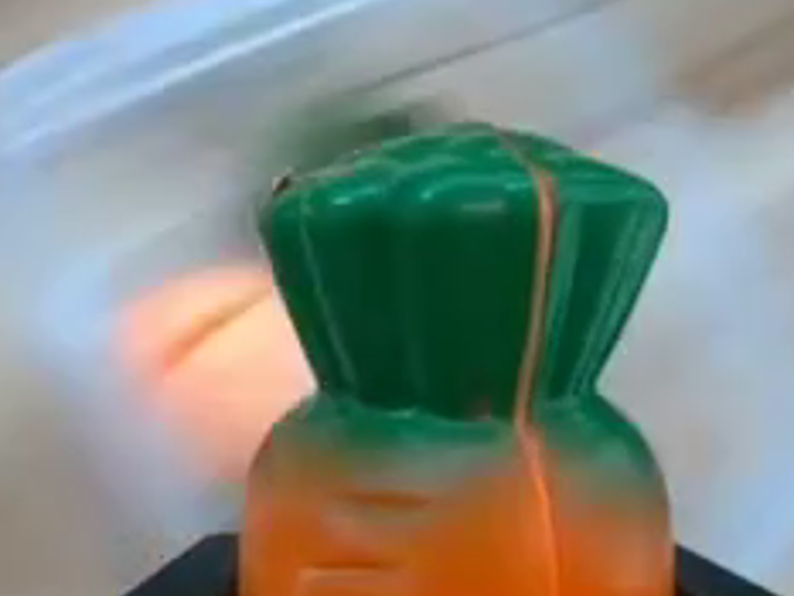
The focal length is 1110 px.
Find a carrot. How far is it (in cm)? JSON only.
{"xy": [458, 546], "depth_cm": 8.0}
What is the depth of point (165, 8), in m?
0.285
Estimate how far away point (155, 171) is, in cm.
27.3
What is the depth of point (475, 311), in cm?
8.1
